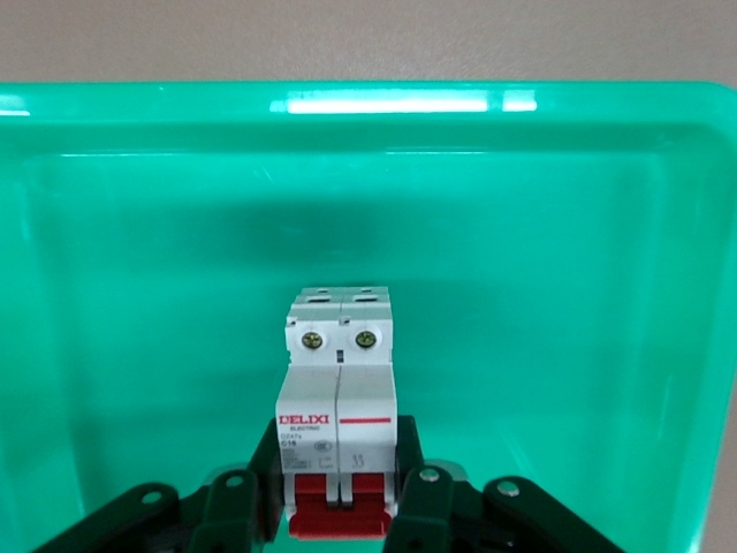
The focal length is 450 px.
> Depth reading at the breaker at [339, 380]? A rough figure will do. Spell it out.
fourteen centimetres
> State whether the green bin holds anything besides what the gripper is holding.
No, the green bin looks otherwise empty.
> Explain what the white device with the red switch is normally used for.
It is normally used to cut off an electrical circuit when there is an overload or short circuit.
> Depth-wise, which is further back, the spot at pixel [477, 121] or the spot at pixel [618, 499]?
the spot at pixel [618, 499]
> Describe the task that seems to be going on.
Picking or placing a circuit breaker at a green bin.
